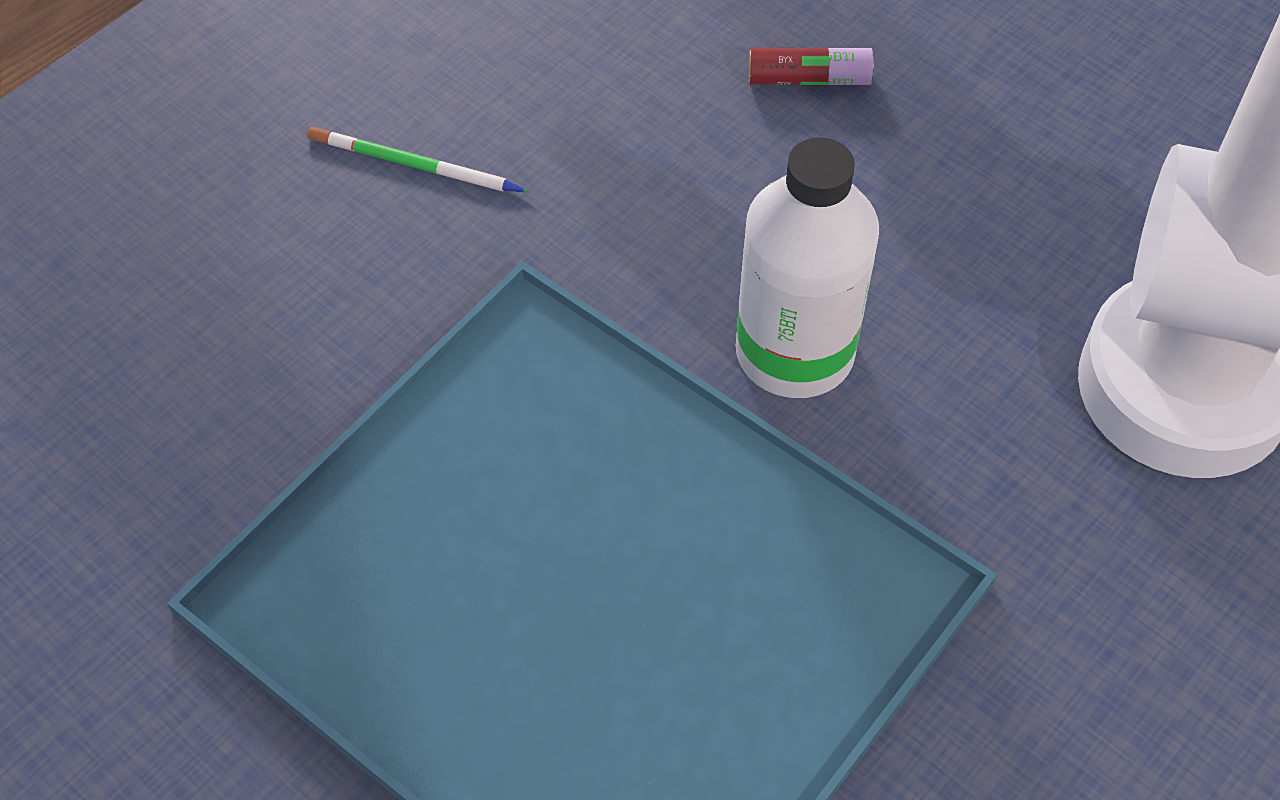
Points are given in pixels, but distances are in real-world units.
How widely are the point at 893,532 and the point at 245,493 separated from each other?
32.0 centimetres

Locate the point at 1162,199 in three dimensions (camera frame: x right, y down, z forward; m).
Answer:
(0.239, -0.092, 0.779)

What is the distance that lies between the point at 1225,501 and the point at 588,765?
0.341m

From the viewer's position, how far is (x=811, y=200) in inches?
30.15

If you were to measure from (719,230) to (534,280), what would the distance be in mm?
107

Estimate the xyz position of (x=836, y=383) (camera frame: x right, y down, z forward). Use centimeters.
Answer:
(10.1, -0.8, 87.6)

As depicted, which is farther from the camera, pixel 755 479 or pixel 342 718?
pixel 755 479

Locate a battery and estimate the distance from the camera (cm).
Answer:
(811, 66), 97.2 cm

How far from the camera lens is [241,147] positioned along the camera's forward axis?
0.964 m

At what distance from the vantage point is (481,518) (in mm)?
834

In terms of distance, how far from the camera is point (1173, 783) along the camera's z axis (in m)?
0.766

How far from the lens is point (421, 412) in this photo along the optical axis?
86.7 cm

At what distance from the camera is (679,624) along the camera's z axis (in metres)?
0.804

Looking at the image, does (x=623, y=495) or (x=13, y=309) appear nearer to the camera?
(x=623, y=495)

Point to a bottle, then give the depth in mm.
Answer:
[806, 273], 787 mm

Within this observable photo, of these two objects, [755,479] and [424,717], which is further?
[755,479]

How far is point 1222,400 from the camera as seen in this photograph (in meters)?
0.827

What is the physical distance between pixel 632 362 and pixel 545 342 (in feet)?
0.155

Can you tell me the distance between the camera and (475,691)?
30.96 inches
